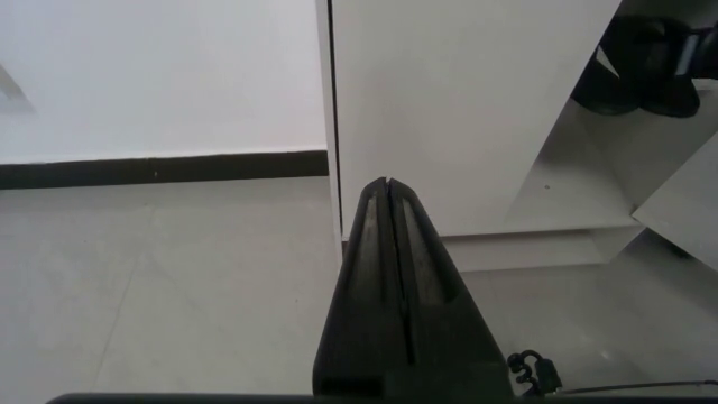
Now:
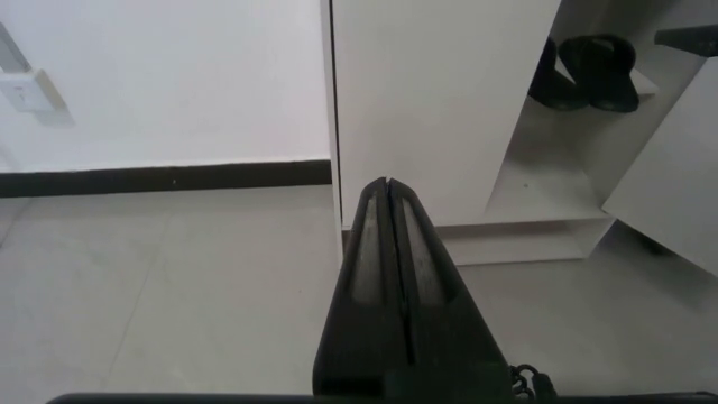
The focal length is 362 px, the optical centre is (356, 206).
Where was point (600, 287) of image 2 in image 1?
[621, 297]
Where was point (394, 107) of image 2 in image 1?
[408, 110]
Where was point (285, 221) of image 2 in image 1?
[279, 219]
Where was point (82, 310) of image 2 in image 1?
[57, 322]
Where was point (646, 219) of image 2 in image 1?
[685, 232]
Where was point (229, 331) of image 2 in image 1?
[219, 347]
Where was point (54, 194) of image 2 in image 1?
[22, 187]
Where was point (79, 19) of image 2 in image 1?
out of view
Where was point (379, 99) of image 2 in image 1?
[390, 101]
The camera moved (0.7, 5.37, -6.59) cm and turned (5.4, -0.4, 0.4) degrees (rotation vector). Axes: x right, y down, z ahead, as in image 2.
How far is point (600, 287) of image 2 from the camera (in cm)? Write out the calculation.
In image 1: (621, 297)
Lens distortion: small
Corrected for the turn = (621, 297) rotated by (-5.4, 0.4, -0.4) degrees = (633, 333)
Disparity in y = 333 - 287 = 46 px
Pixels from centre = 333 - 206 = 127 px
Depth = (focal length * move down - pixels from centre * move ahead) / disparity = (362 * 5.37 - 127 * (-6.59)) / 46 = (1943.94 - (-836.93)) / 46 = 2780.87 / 46 = 60.5 cm
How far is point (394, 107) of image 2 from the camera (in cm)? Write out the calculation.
In image 1: (408, 110)
Lens distortion: small
Corrected for the turn = (408, 110) rotated by (-5.4, 0.4, -0.4) degrees = (409, 145)
Disparity in y = 145 - 107 = 38 px
Pixels from centre = 145 - 206 = -61 px
Depth = (focal length * move down - pixels from centre * move ahead) / disparity = (362 * 5.37 - (-61) * (-6.59)) / 38 = (1943.94 - 401.99) / 38 = 1541.95 / 38 = 40.6 cm
